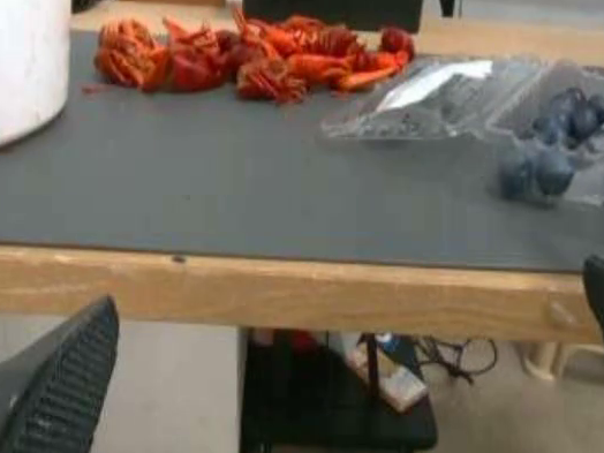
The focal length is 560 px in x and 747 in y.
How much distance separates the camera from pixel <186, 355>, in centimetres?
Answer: about 102.9 cm
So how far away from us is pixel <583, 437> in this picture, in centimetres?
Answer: about 135.3 cm
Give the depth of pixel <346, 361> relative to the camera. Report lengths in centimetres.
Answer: about 133.3 cm
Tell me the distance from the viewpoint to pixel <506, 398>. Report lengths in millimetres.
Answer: about 1437 mm
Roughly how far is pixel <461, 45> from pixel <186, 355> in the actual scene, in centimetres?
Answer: about 63.0 cm
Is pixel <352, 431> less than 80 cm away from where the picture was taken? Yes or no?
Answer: no
